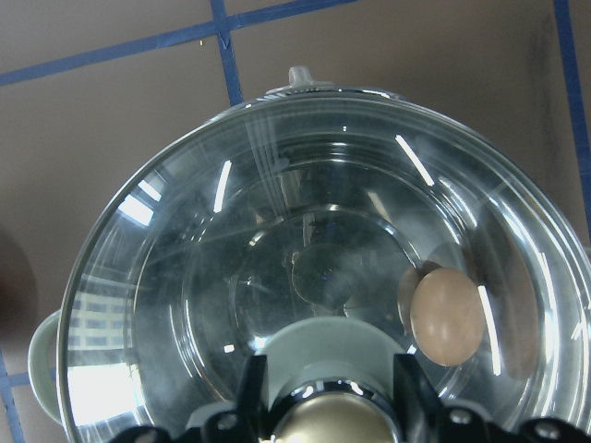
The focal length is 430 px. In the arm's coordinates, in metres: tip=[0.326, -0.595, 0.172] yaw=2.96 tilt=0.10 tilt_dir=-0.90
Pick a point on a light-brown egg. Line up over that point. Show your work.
Light-brown egg: pixel (448, 325)
Going straight down, the gripper lands at: (329, 379)
Error right in the picture ≈ 0.069 m
Error up in the picture ≈ -0.006 m, ignoring height (the point only appears above the landing spot because of the viewpoint)
Picture right, in the arm's axes = (cos(yaw), sin(yaw)) = (cos(2.96), sin(2.96)) = (-0.984, 0.181)
Picture up, in the arm's axes = (-sin(yaw), cos(yaw)) = (-0.181, -0.984)
Move = error right × picture right + error up × picture up = 0.069 × (-0.984, 0.181) + (-0.006) × (-0.181, -0.984) = (-0.067, 0.018) m
New position = tip + move = (0.326, -0.595) + (-0.067, 0.018) = (0.259, -0.577) m
Distance to move = √((-0.067)² + 0.018²) = 0.069 m
Lined up before the move (within 0.02 m)? 0.069 ≥ 0.02, so no
